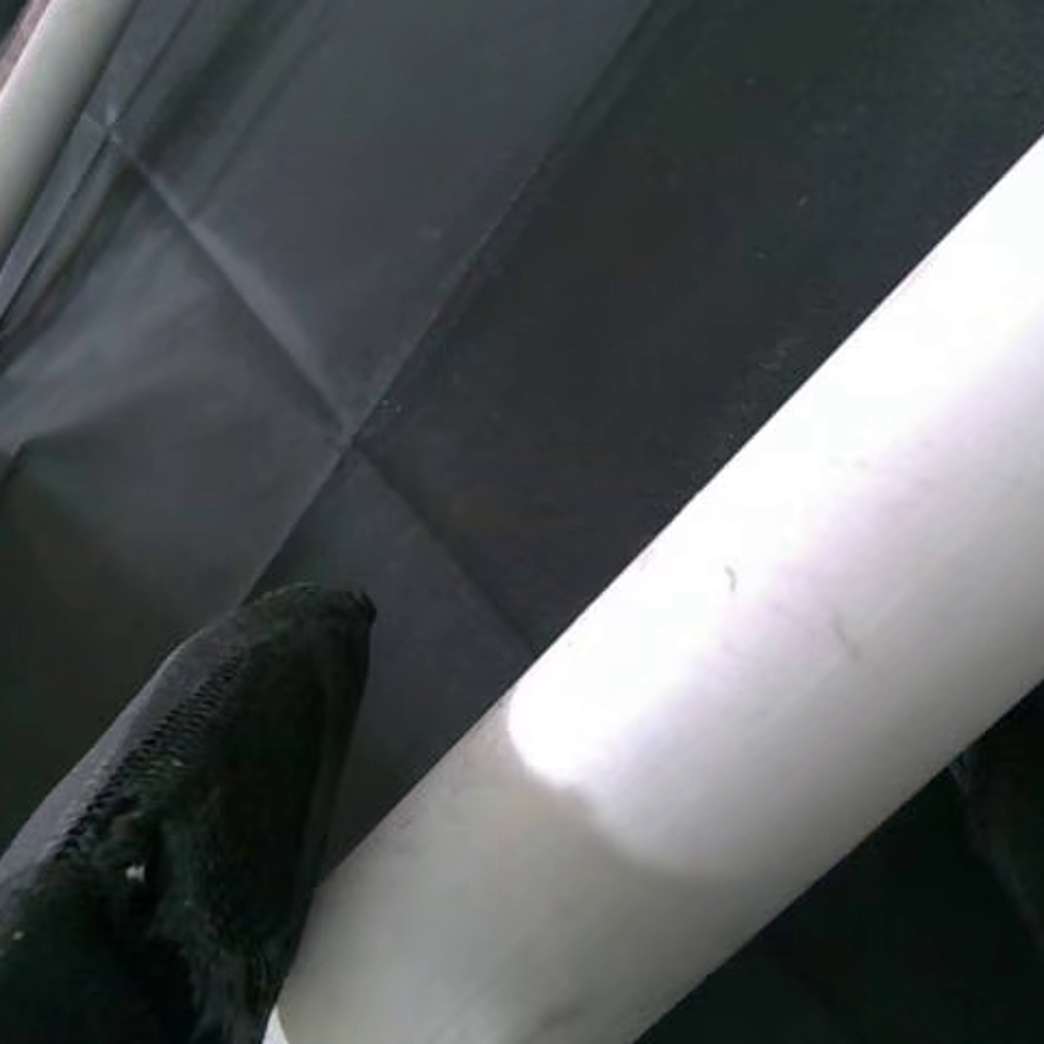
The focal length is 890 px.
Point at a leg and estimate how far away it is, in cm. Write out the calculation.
Pixel: (851, 564)
Opposite edges: (724, 469), (990, 726)
Apparent size = √((990 − 724)² + (726 − 469)²) = 370 px
Real size ≈ 3.1 cm
Depth = focal length × real size ÷ apparent size = 890 × 3.1 ÷ 370 = 7.5 cm
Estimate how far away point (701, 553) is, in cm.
7.6
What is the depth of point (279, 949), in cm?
7.4
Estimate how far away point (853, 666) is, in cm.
6.8
